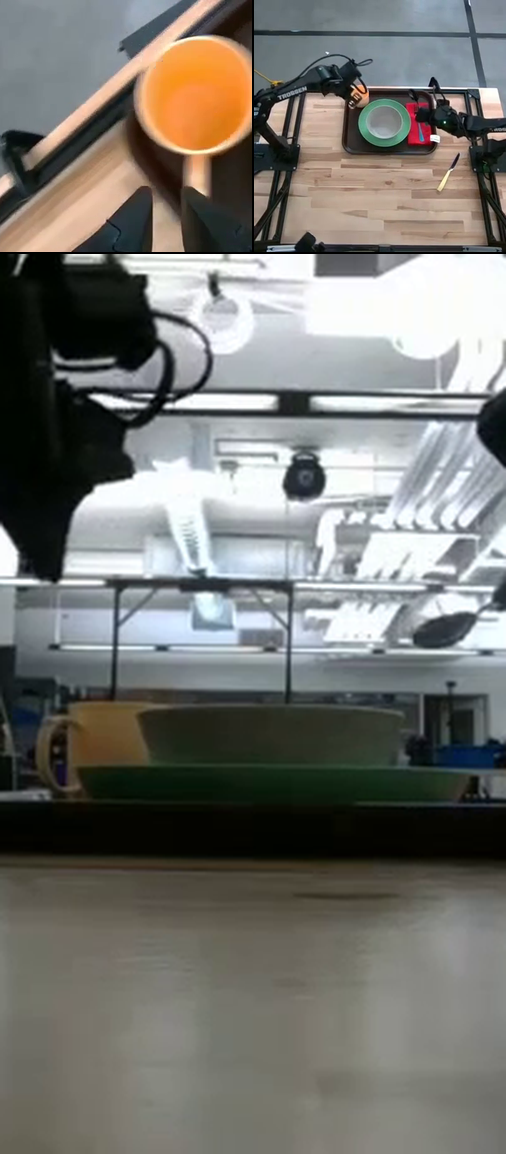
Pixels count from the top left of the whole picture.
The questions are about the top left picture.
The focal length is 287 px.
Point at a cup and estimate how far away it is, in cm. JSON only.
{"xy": [199, 95], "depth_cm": 26.3}
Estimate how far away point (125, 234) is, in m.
0.068
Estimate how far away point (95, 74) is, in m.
1.293
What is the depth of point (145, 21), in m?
1.253
